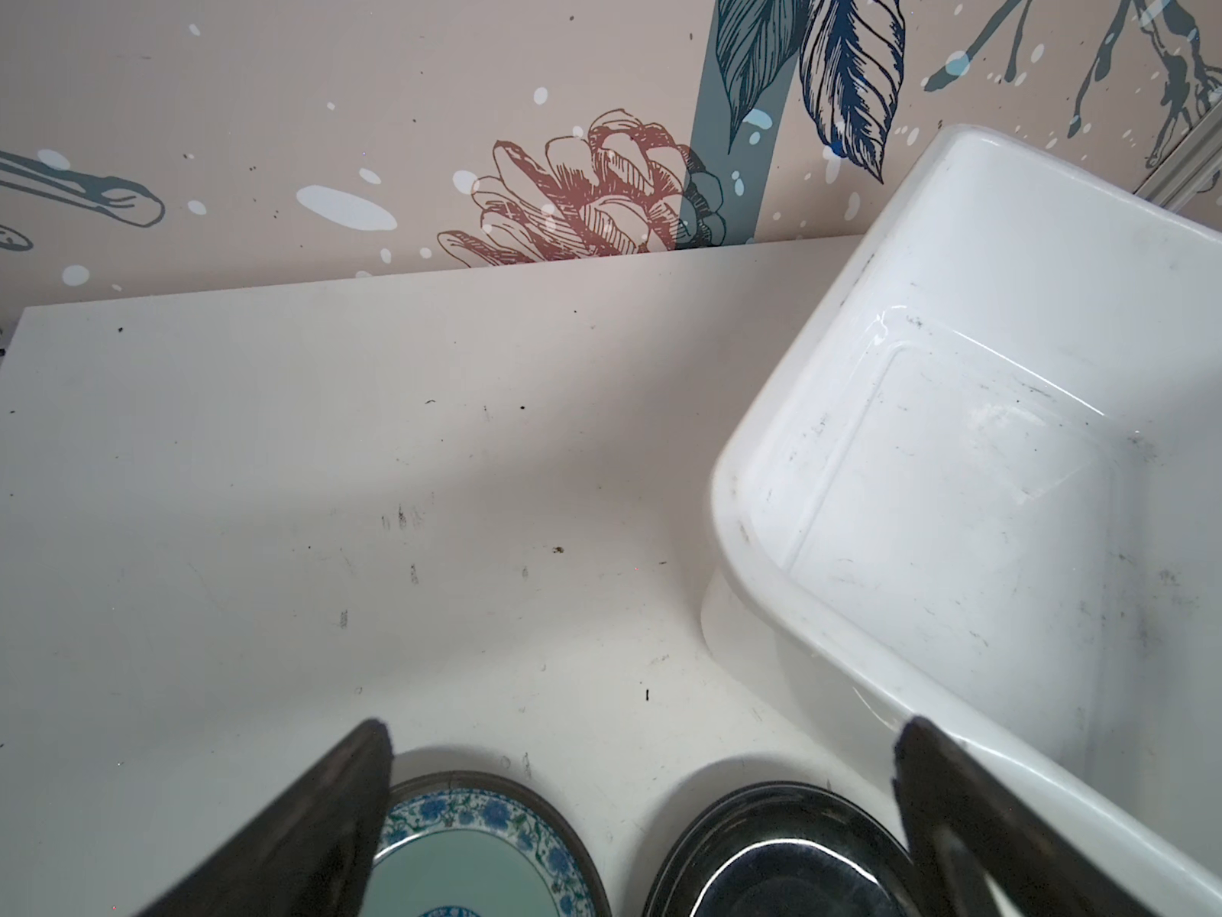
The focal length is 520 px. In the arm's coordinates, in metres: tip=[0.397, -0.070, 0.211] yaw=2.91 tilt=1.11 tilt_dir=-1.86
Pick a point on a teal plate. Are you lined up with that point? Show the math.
Teal plate: pixel (479, 851)
Going straight down, the gripper lands at: (585, 817)
Gap right in the image ≈ -0.048 m
Gap up in the image ≈ -0.012 m
Image right, in the arm's axes = (cos(yaw), sin(yaw)) = (cos(2.91), sin(2.91)) = (-0.973, 0.230)
Image up, in the arm's axes = (-sin(yaw), cos(yaw)) = (-0.230, -0.973)
Move = gap right × image right + gap up × image up = -0.048 × (-0.973, 0.230) + (-0.012) × (-0.230, -0.973) = (0.049, 0.001) m
New position = tip + move = (0.397, -0.070) + (0.049, 0.001) = (0.446, -0.069) m
Distance to move = √(0.049² + 0.001²) = 0.049 m
Lined up (within 0.02 m)? 0.049 ≥ 0.02, so no
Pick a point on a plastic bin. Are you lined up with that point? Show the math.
Plastic bin: pixel (1044, 491)
Going straight down, the gripper lands at: (585, 817)
Gap right in the image ≈ 0.340 m
Gap up in the image ≈ 0.194 m
Image right, in the arm's axes = (cos(yaw), sin(yaw)) = (cos(2.91), sin(2.91)) = (-0.973, 0.230)
Image up, in the arm's axes = (-sin(yaw), cos(yaw)) = (-0.230, -0.973)
Move = gap right × image right + gap up × image up = 0.340 × (-0.973, 0.230) + 0.194 × (-0.230, -0.973) = (-0.375, -0.111) m
New position = tip + move = (0.397, -0.070) + (-0.375, -0.111) = (0.022, -0.181) m
Distance to move = √((-0.375)² + (-0.111)²) = 0.391 m
Lined up (within 0.02 m)? 0.391 ≥ 0.02, so no
